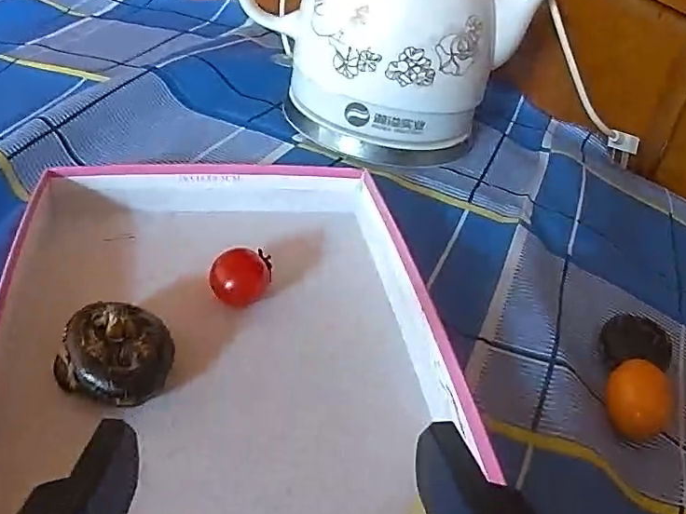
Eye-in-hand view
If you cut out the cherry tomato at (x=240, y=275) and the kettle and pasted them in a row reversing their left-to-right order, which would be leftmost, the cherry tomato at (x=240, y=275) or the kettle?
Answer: The kettle
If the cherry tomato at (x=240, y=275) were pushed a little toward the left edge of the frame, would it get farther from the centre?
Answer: Yes
